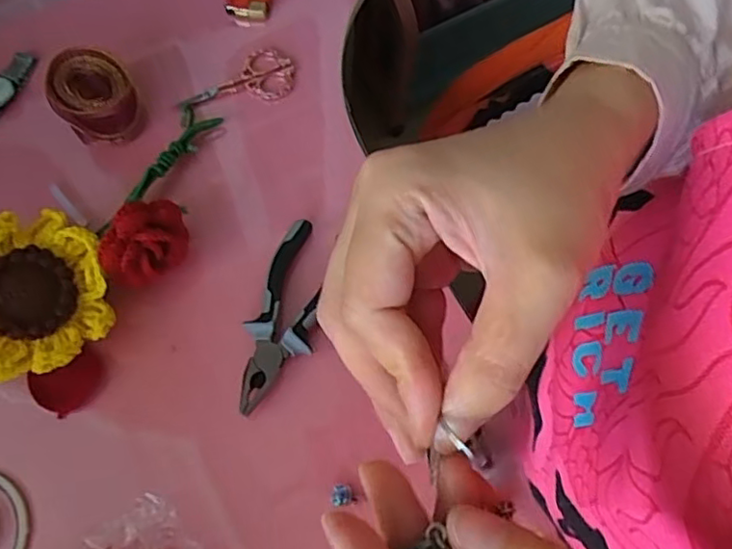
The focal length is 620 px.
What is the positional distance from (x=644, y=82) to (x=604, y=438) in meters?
0.158

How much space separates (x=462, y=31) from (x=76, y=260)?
99.0 cm

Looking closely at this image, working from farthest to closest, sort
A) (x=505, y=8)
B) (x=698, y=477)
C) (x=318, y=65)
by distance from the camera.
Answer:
(x=505, y=8) → (x=318, y=65) → (x=698, y=477)

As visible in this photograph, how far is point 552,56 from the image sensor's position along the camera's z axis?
34.86 inches

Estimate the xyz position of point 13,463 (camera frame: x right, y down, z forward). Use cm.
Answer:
(-24.8, 13.3, 43.3)

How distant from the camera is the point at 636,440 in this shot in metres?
0.250

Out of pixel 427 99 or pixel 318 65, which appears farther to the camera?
pixel 427 99

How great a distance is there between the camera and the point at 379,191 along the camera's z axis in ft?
0.603

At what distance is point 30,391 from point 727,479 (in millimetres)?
434

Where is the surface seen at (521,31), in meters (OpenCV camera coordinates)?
(0.326, -0.509, 1.289)

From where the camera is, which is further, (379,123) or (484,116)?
(379,123)

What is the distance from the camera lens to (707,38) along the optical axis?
0.244 meters

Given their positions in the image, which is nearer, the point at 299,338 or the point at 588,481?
the point at 588,481

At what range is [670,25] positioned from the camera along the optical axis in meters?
0.240

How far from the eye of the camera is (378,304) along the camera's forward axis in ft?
0.591

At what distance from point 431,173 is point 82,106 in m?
0.405

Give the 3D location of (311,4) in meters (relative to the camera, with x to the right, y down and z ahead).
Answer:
(-0.079, -0.394, 0.898)

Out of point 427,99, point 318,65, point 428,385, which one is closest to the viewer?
point 428,385

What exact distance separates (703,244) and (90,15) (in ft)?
2.903

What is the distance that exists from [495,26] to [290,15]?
524 millimetres

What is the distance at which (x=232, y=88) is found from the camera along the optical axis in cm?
54.7

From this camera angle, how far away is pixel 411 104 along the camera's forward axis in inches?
53.41

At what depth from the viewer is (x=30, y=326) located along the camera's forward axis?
420 millimetres
